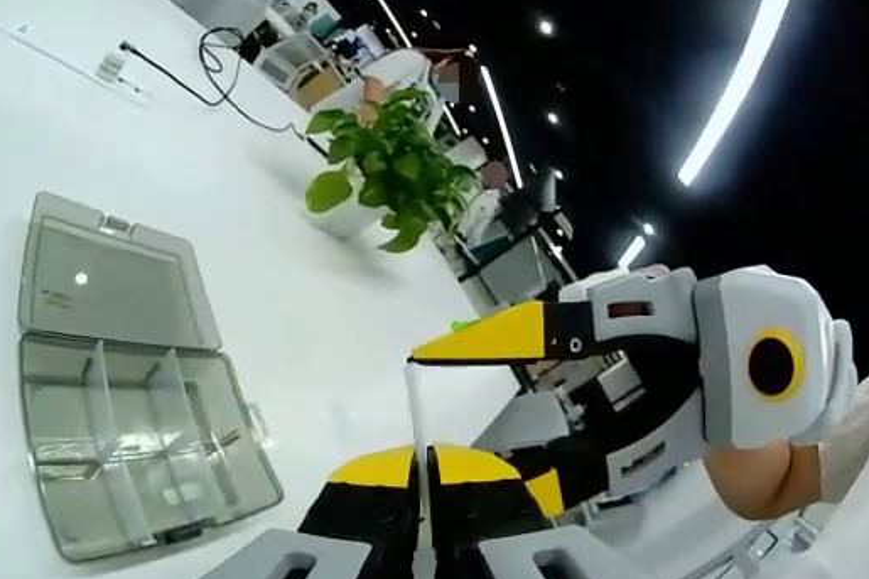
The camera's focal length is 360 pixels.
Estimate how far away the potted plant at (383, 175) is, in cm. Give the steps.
True size ≈ 27.1 cm
Endpoints: (306, 196), (448, 158)
Size in pixels = √((448 − 306)² + (196 − 158)²) = 147 px
Depth = focal length × true size / size in pixels = 360 × 27.1 / 147 = 66.4 cm
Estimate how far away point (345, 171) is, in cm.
61.0
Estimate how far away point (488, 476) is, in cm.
8.4
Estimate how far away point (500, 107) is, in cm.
506.8
